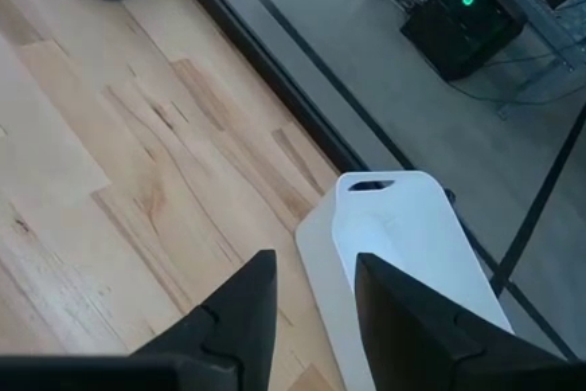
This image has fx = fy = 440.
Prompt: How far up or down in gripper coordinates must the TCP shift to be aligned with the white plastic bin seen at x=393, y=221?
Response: Down 5.4 inches

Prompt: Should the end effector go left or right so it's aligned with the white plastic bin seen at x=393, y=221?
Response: Right

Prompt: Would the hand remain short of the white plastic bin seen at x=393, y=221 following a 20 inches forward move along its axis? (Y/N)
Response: N

